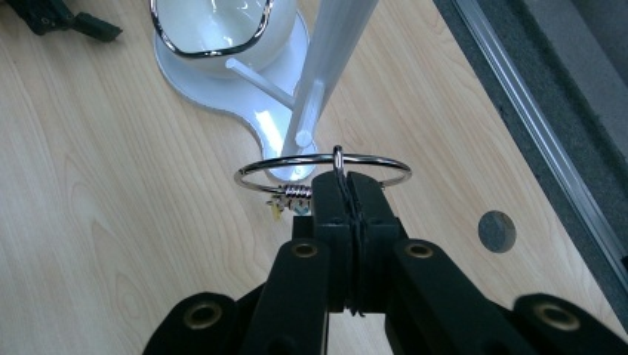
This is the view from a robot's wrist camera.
From the lens, the point at column 264, row 21 is about 26.2 cm away.
Seen from the camera, of the point at column 148, row 231 and the point at column 289, row 256 the further one is the point at column 148, row 231.
In this photo, of the point at column 412, row 209 and the point at column 525, row 142, the one closer to the camera is the point at column 412, row 209.
From the look of it, the point at column 264, row 219 is 33.5 cm from the camera.
Measured in 3D, the distance from the point at column 412, row 209 to the point at column 196, row 46 is 28.9 cm.
distance from the point at column 289, row 256 to the point at column 264, row 219 is roughly 27.1 cm
The estimated distance from the point at column 264, row 21 to the point at column 148, row 231 is 22.5 cm.
From the lens, the point at column 196, row 46 is about 32.7 cm away.
